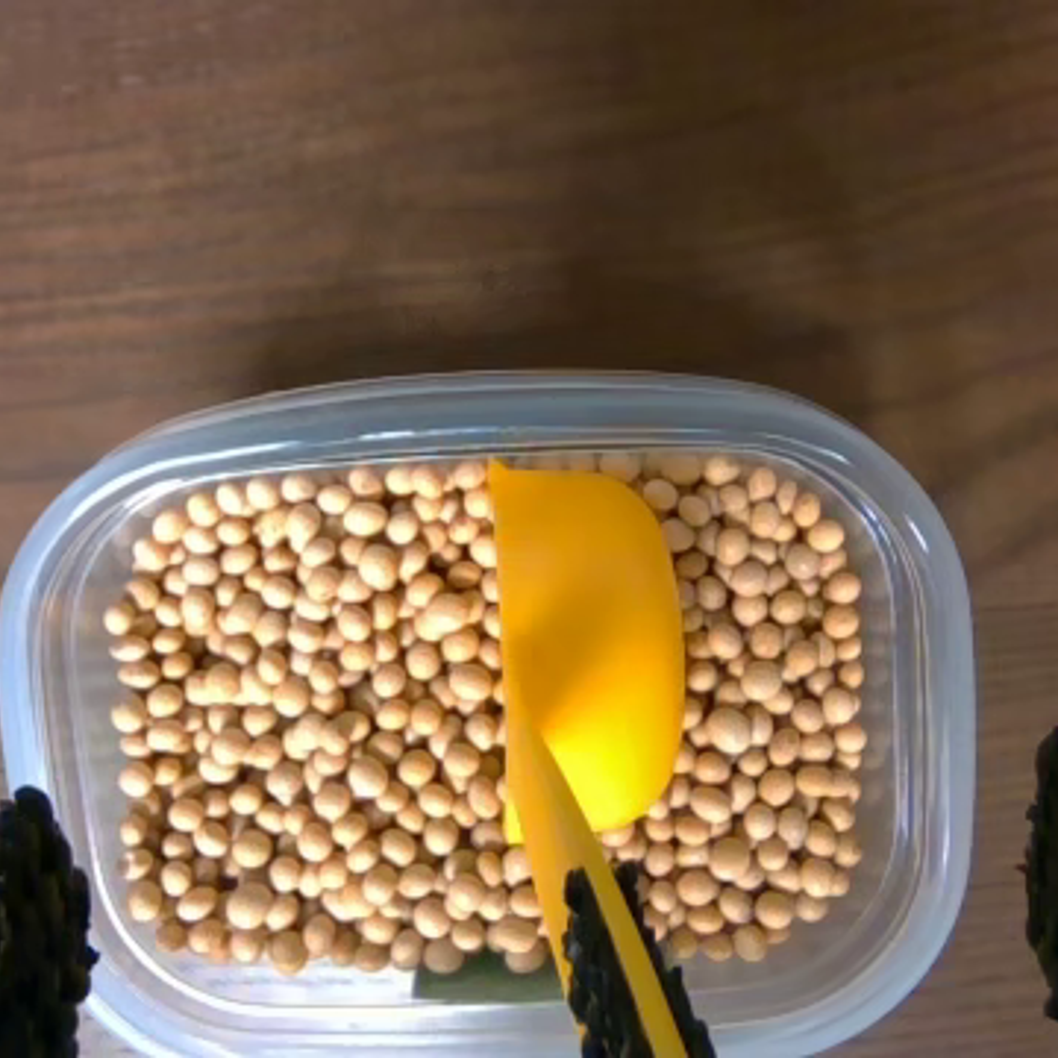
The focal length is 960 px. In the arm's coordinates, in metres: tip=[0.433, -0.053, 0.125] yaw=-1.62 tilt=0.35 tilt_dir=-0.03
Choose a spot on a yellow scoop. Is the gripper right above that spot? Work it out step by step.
Yellow scoop: pixel (586, 574)
Going straight down, the gripper lands at: (526, 736)
Offset right in the image ≈ 0.009 m
Offset up in the image ≈ 0.022 m
Image right, in the arm's axes = (cos(yaw), sin(yaw)) = (cos(-1.62), sin(-1.62)) = (-0.049, -0.999)
Image up, in the arm's axes = (-sin(yaw), cos(yaw)) = (0.999, -0.049)
Move = offset right * image right + offset up * image up = 0.009 * (-0.049, -0.999) + 0.022 * (0.999, -0.049) = (0.022, -0.010) m
New position = tip + move = (0.433, -0.053) + (0.022, -0.010) = (0.455, -0.063) m
Length of the move = sqrt(0.022^2 + (-0.010)^2) = 0.024 m
Lined up (within 0.02 m)? 0.024 >= 0.02, so no
